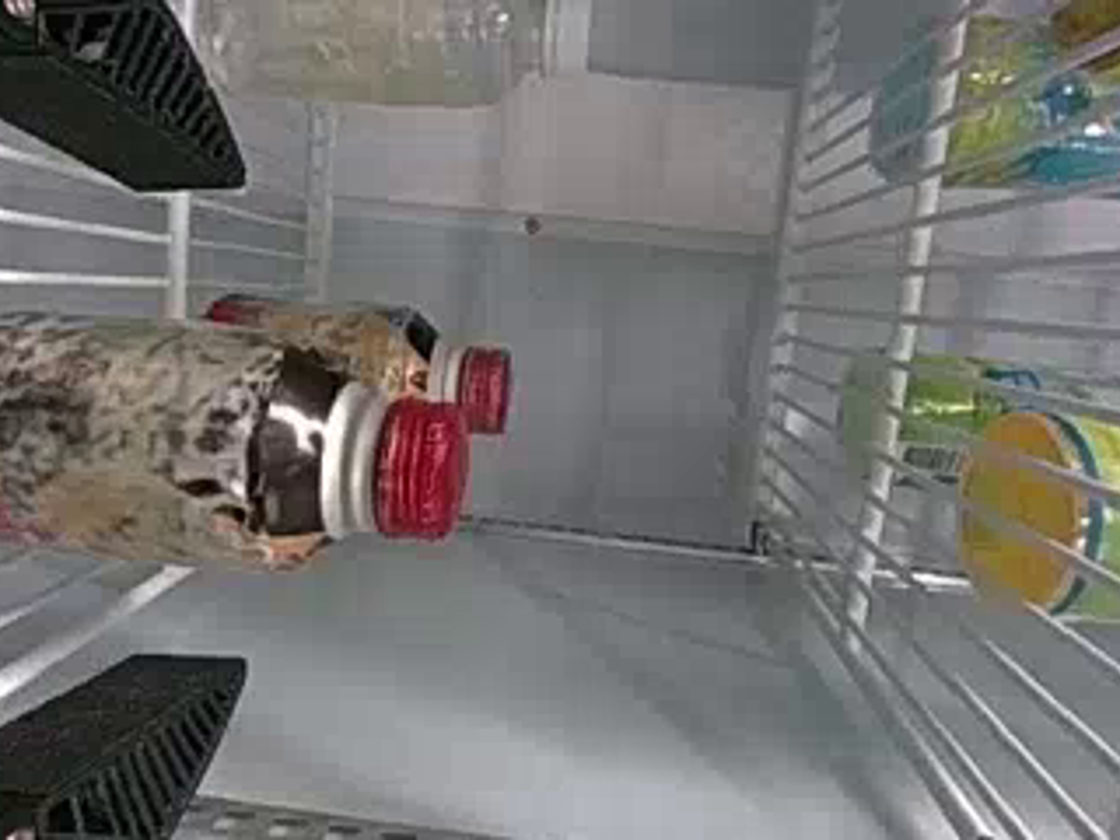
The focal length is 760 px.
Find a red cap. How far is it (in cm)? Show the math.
Position in the image: (425, 435)
Edge pixels: (421, 400), (421, 537)
Size in pixels = 537 - 400 = 137 px
Physical size: about 3.5 cm
Depth = focal length * physical size / size in pixels = 760 * 3.5 / 137 = 19.4 cm
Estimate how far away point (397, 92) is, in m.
0.309
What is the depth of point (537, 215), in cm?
46.4
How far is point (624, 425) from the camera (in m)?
0.489
